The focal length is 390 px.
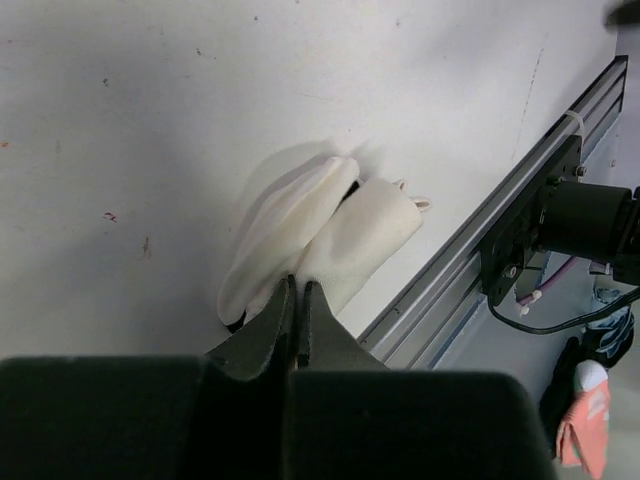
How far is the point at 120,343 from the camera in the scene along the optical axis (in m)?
0.122

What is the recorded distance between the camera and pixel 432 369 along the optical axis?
0.033m

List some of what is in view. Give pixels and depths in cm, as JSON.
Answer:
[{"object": "white sock", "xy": [330, 235], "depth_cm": 15.1}]

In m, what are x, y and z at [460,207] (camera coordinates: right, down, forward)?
(0.096, -0.024, 0.263)

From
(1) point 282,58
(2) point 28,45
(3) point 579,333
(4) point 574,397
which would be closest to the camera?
(2) point 28,45

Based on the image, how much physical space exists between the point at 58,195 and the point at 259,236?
0.064 m

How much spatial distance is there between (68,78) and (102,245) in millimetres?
45

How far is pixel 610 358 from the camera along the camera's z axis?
711 millimetres

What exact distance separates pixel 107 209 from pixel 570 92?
420 mm

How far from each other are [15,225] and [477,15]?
0.804 feet

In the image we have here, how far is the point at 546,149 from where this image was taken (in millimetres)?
354

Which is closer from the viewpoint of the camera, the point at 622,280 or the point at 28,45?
the point at 28,45

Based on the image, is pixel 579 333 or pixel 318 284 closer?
pixel 318 284

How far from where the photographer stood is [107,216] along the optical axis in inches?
4.37

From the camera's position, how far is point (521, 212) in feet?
1.031

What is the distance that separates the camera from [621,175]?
0.557 metres

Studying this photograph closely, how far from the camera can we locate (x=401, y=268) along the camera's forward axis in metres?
0.229

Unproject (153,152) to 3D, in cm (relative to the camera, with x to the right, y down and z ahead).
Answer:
(-4.9, -2.7, 11.6)
